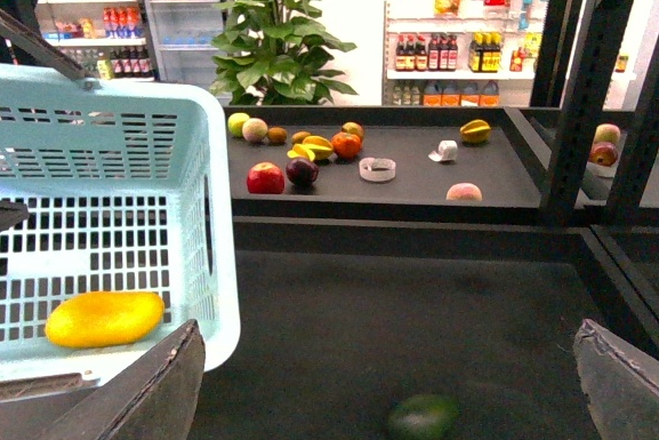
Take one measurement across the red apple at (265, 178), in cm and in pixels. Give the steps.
Physical span ≈ 9.1 cm
Edges: (247, 178), (283, 178)
Span in the image = 283 - 247 = 36 px
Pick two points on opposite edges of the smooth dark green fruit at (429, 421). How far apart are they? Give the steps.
Physical span ≈ 7.9 cm
Edges: (387, 421), (453, 421)
Span in the image = 453 - 387 = 66 px
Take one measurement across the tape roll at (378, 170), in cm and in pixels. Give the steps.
Physical span ≈ 9.6 cm
Edges: (360, 170), (395, 170)
Span in the image = 395 - 360 = 35 px
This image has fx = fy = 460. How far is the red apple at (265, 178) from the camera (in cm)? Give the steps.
Depth = focal length * physical span / span in the image = 460 * 9.1 / 36 = 116.3 cm
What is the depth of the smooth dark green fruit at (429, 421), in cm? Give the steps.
Depth = focal length * physical span / span in the image = 460 * 7.9 / 66 = 55.1 cm
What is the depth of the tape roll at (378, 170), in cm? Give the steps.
Depth = focal length * physical span / span in the image = 460 * 9.6 / 35 = 126.2 cm
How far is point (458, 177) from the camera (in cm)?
122.2
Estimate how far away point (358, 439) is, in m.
0.559
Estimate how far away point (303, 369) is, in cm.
66.0
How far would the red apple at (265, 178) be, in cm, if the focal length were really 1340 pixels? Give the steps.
Depth = focal length * physical span / span in the image = 1340 * 9.1 / 36 = 338.7 cm
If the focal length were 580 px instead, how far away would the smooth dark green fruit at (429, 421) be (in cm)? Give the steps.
Depth = focal length * physical span / span in the image = 580 * 7.9 / 66 = 69.4 cm
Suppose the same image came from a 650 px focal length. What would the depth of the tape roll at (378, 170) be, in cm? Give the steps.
Depth = focal length * physical span / span in the image = 650 * 9.6 / 35 = 178.3 cm
